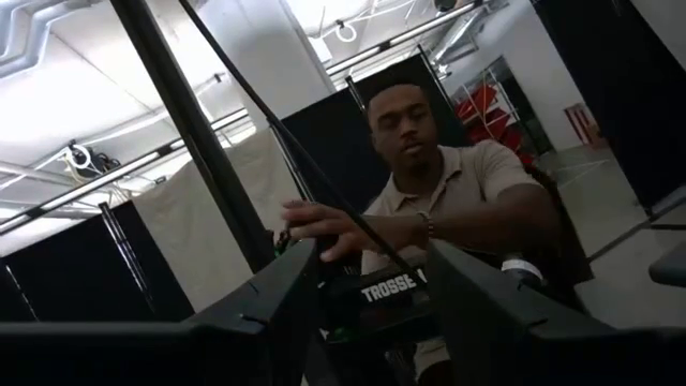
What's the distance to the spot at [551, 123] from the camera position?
It's about 328.5 cm away.
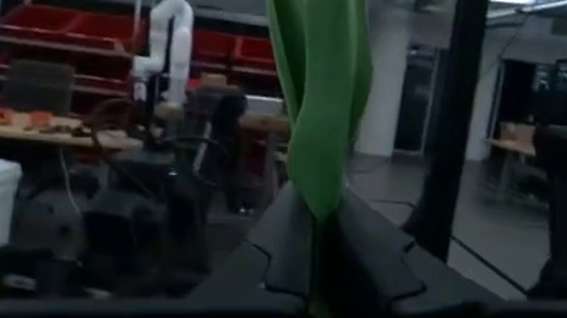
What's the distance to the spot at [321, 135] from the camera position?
It's about 9.2 cm away.
